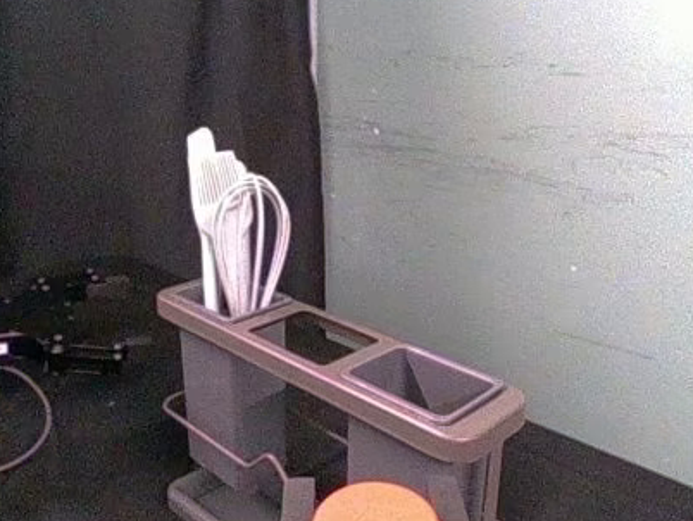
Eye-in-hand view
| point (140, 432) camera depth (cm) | 55.8 |
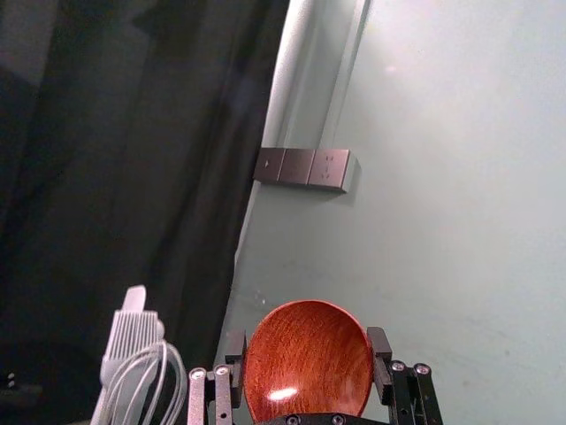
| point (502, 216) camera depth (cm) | 57.7 |
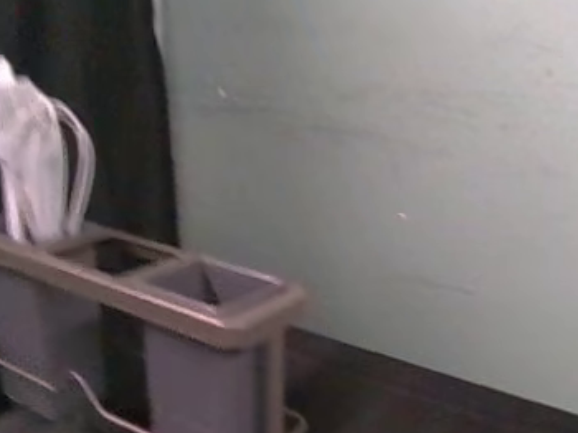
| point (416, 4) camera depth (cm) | 79.5 |
